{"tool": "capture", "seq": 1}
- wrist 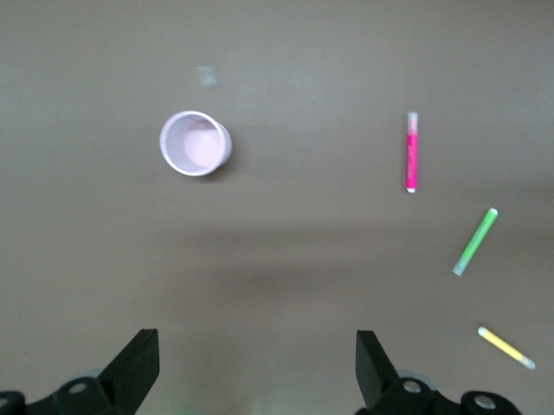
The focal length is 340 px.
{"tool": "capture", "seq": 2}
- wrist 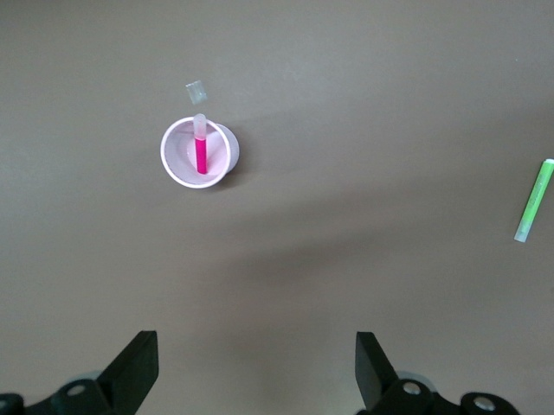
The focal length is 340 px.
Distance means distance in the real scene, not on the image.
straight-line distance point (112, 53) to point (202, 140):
0.21 m
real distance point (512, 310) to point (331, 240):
0.33 m
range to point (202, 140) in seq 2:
0.44 m
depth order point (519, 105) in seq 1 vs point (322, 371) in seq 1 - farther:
point (322, 371) in seq 1
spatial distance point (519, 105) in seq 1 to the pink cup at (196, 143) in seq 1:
0.54 m
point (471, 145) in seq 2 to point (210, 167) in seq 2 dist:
0.40 m
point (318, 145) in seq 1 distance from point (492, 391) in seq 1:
0.59 m
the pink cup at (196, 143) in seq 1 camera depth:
0.56 m
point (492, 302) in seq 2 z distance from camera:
0.55 m
